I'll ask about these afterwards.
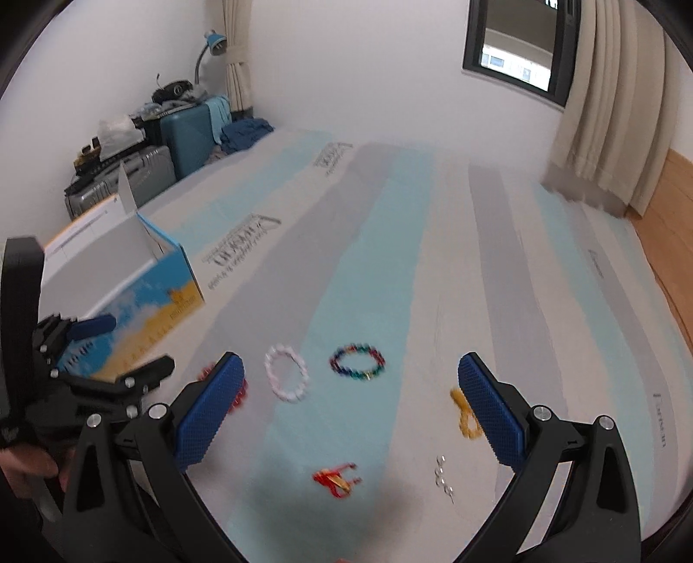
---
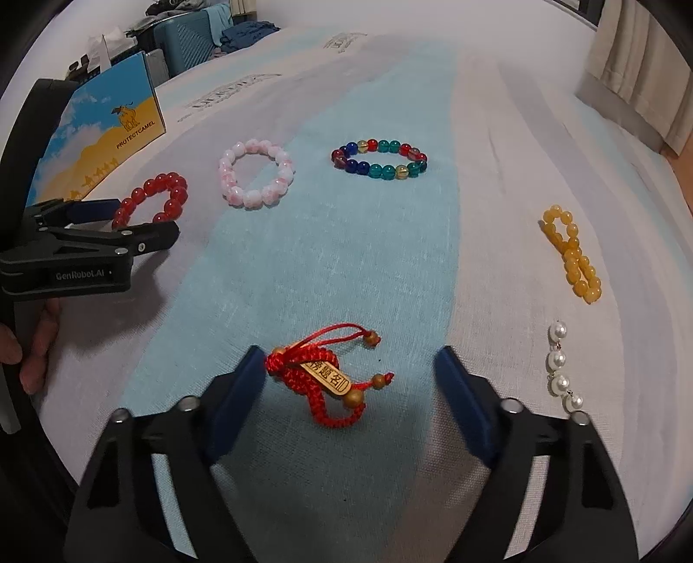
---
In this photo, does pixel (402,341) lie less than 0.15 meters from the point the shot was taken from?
Yes.
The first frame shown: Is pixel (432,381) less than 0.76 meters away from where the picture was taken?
Yes.
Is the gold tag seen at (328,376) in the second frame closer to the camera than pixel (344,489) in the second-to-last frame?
Yes.
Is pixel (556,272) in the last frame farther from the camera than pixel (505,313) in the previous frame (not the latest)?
No.
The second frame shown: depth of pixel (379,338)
Around 0.117 meters.
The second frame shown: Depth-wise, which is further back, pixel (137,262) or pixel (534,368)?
Pixel (137,262).
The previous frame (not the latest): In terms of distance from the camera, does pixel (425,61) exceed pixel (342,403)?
Yes.
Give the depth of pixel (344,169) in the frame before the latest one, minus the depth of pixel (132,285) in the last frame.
0.748 meters.
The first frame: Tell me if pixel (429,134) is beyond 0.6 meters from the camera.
Yes.
